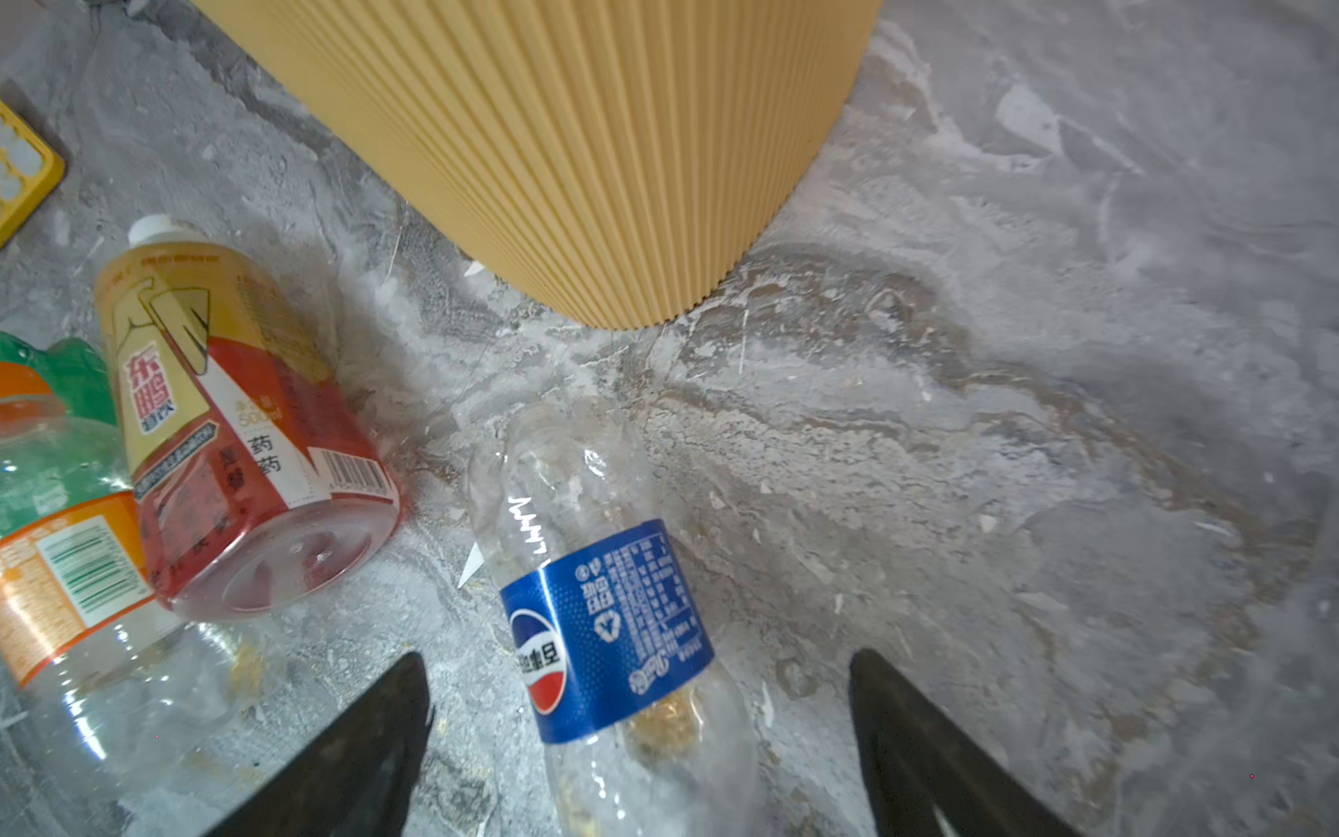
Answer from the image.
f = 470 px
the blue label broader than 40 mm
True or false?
True.

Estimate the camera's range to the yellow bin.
From the lens, the yellow bin is about 102 mm away.

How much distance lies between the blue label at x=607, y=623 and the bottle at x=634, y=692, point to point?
The vector from the blue label at x=607, y=623 to the bottle at x=634, y=692 has a length of 17 mm.

